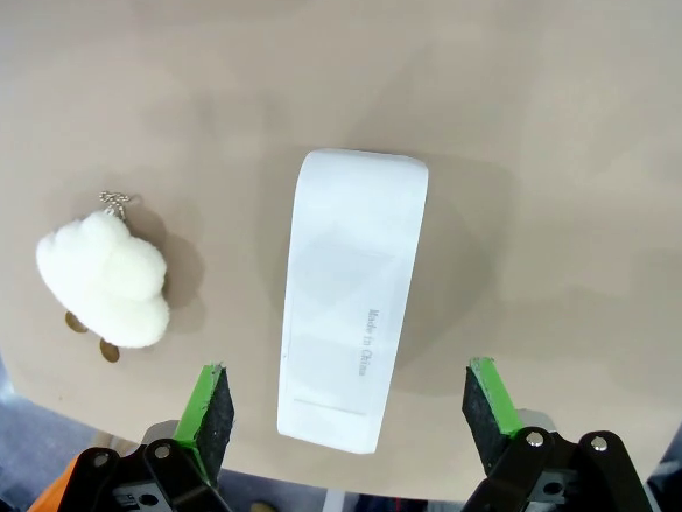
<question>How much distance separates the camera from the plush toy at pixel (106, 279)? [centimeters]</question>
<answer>21.6 centimeters</answer>
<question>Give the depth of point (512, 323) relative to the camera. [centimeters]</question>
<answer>22.5 centimeters</answer>
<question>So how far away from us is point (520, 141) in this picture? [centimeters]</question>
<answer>19.7 centimeters</answer>
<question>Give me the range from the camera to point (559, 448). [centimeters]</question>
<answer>9.1 centimeters</answer>
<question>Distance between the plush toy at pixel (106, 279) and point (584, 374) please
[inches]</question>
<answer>11.5 inches</answer>
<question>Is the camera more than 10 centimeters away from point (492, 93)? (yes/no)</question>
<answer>yes</answer>
